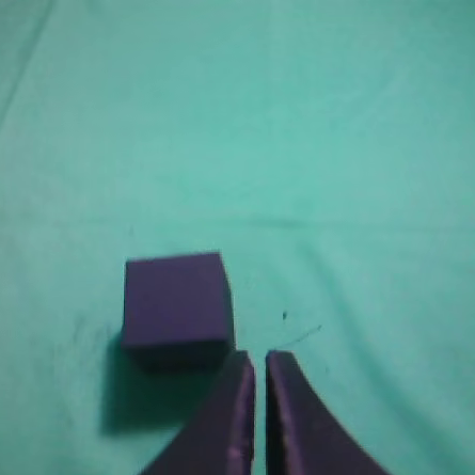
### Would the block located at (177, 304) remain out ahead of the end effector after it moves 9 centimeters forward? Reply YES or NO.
YES

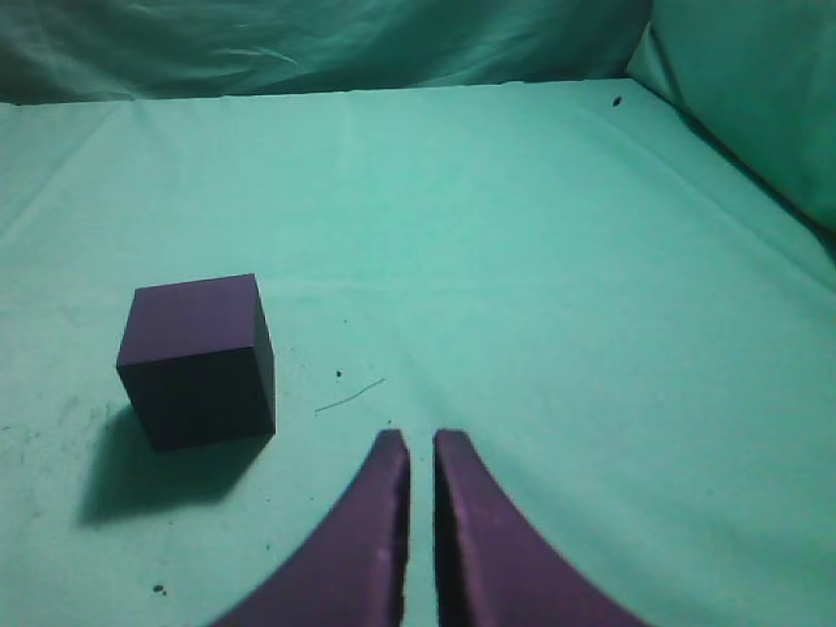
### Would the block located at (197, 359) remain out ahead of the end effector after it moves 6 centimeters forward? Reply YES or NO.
YES

